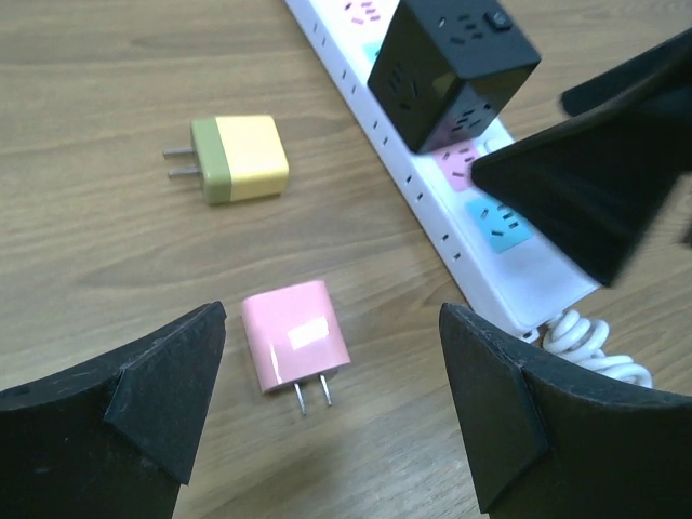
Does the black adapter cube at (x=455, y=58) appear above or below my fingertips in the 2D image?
Above.
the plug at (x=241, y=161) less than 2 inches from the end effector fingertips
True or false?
False.
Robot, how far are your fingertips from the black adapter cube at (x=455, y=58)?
13.4 centimetres.
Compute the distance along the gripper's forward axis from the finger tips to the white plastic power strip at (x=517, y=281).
5.6 centimetres.
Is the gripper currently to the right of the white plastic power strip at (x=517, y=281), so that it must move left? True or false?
False.
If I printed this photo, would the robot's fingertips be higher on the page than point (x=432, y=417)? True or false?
True.
